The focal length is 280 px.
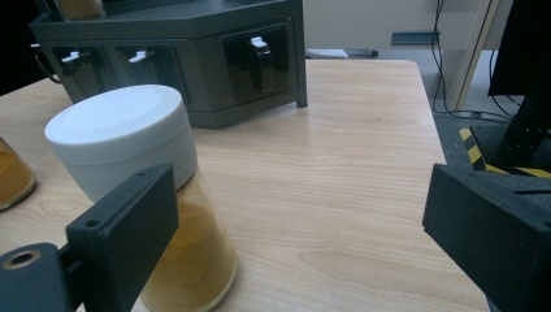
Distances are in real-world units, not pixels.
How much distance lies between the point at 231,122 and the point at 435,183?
0.354 metres

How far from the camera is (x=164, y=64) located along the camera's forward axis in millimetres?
357

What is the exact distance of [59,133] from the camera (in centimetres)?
11.6

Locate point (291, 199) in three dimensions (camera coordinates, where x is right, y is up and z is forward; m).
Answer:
(0.016, -0.043, 0.277)

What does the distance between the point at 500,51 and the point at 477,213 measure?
4.897 ft

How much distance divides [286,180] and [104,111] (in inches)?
7.85

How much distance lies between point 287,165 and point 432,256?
0.164m

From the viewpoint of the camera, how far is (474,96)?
5.349 feet

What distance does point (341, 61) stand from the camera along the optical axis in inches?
23.51

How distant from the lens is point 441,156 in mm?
310

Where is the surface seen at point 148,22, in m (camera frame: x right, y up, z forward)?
(-0.149, 0.157, 0.330)

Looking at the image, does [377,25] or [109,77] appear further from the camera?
[377,25]

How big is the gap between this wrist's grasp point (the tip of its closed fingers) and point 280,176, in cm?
19.5

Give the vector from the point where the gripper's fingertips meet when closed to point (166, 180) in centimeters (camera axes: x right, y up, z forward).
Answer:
(-4.3, -0.1, -2.4)

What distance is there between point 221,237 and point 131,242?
120mm

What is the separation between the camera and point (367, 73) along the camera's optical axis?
1.730ft

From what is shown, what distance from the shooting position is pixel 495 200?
69mm

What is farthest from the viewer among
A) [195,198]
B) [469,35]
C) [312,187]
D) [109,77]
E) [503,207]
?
[469,35]

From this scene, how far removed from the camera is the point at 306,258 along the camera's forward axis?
0.221m

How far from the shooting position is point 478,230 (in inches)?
2.90

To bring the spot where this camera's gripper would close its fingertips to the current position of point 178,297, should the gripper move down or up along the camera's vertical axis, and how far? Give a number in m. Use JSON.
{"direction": "down", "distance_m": 0.079}

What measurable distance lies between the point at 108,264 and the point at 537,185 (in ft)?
4.724

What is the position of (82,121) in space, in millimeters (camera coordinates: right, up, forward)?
(-84, 15, 123)

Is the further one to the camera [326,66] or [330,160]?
[326,66]

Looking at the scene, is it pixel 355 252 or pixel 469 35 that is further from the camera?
pixel 469 35

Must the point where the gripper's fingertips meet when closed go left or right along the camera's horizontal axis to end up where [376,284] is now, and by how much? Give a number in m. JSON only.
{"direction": "right", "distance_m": 0.063}

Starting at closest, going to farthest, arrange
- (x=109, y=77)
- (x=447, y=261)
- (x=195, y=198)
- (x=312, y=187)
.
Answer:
(x=195, y=198) < (x=447, y=261) < (x=312, y=187) < (x=109, y=77)
